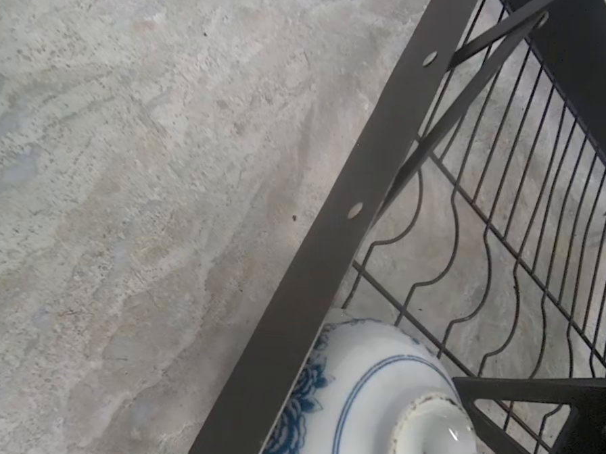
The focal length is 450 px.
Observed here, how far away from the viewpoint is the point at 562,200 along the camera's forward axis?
16.06 inches

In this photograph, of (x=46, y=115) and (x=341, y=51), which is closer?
(x=46, y=115)

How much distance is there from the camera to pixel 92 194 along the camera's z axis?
0.630 feet

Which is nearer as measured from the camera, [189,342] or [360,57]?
[189,342]

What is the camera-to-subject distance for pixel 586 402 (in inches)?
8.51

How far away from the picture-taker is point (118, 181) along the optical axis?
200mm

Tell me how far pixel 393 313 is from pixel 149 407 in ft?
0.50

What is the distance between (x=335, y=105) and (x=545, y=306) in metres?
0.23

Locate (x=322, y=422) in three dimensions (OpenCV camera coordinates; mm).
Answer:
(7, 66, 155)

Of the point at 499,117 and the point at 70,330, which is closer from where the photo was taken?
the point at 70,330

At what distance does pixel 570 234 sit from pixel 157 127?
0.35 metres

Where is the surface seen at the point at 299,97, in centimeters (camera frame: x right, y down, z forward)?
(-0.3, -6.5, 26.8)

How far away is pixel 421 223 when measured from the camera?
302 millimetres

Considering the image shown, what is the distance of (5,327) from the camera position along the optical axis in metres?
0.16

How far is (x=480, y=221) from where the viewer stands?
33.8 cm

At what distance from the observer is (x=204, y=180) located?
223mm

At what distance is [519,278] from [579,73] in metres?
0.15
